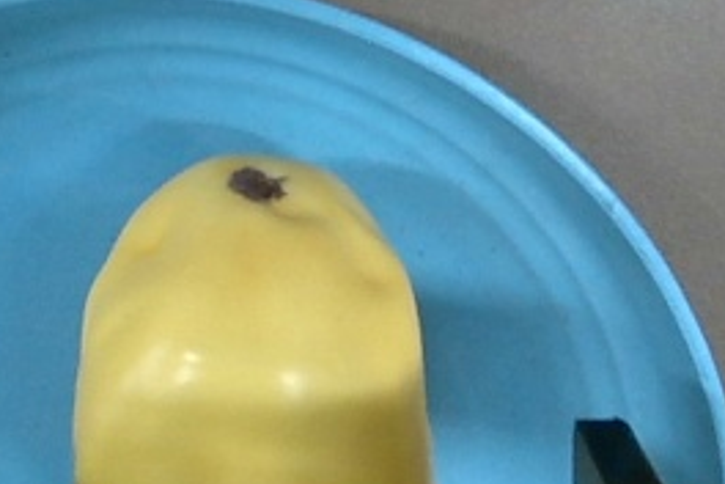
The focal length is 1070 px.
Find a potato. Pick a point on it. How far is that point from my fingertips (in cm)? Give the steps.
Where the fingertips would meet: pixel (274, 477), depth: about 16.4 cm
Potato: pixel (254, 444), depth: about 12.8 cm
Ahead = object depth - fingertip depth = 12.8 - 16.4 = -3.6 cm
Right of the fingertips: about 0.0 cm
Down from the fingertips: about -1.7 cm
Distance = sqrt(ahead^2 + right^2 + down^2) = sqrt((-3.6)^2 + 0.0^2 + (-1.7)^2) = 4.0 cm
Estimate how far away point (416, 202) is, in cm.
17.5
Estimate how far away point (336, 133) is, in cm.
17.3
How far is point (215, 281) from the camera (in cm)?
13.3
